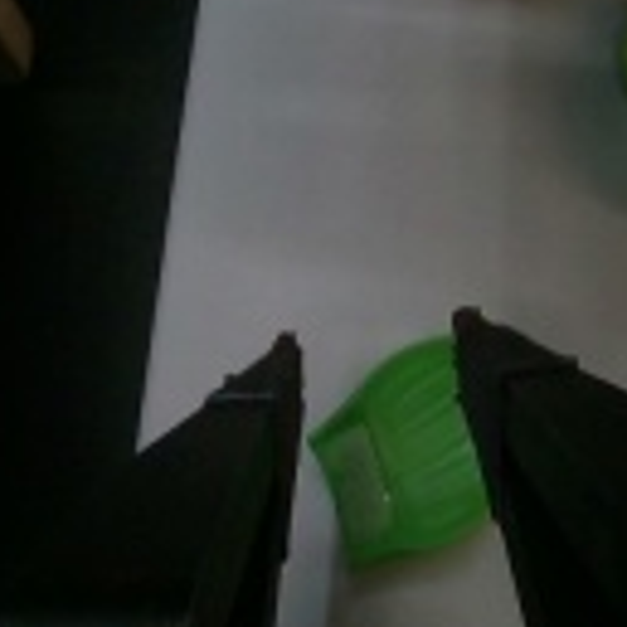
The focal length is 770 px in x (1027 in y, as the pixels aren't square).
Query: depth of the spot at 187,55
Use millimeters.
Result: Close to 202mm.
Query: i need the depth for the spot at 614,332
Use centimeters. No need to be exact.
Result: Close to 17cm.
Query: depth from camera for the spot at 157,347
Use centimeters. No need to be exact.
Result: 19cm.
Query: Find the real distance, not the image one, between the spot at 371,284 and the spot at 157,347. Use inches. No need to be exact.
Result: About 2in, straight-line.
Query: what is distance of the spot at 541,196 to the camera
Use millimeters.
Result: 182mm or so.
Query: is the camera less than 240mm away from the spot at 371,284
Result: Yes.
